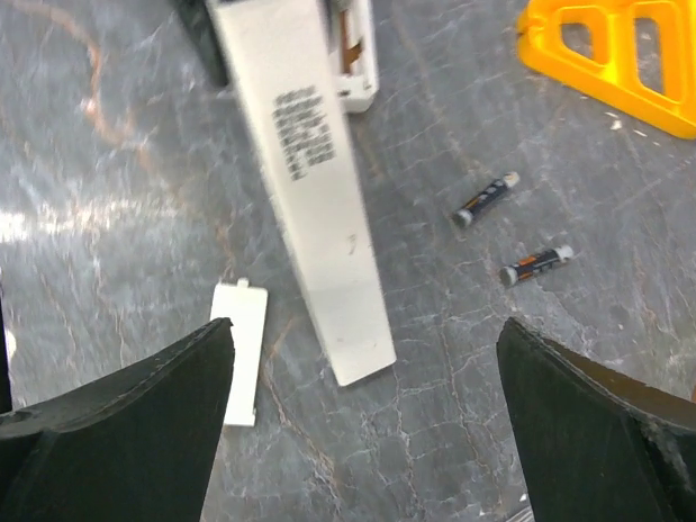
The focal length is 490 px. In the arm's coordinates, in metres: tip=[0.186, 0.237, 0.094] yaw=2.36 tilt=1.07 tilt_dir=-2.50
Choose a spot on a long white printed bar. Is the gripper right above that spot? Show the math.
Long white printed bar: at (269, 28)
Going straight down, the gripper lands at: (335, 332)
Error right in the picture ~ -0.034 m
Error up in the picture ~ 0.078 m
Picture right, in the arm's axes = (cos(yaw), sin(yaw)) = (cos(2.36), sin(2.36)) = (-0.710, 0.704)
Picture up, in the arm's axes = (-sin(yaw), cos(yaw)) = (-0.704, -0.710)
Move = error right * picture right + error up * picture up = -0.034 * (-0.710, 0.704) + 0.078 * (-0.704, -0.710) = (-0.031, -0.079) m
Target = tip + move = (0.186, 0.237) + (-0.031, -0.079) = (0.155, 0.158) m
Distance to move = sqrt((-0.031)**2 + (-0.079)**2) = 0.085 m
Lined up (within 0.02 m)? 0.085 >= 0.02, so no
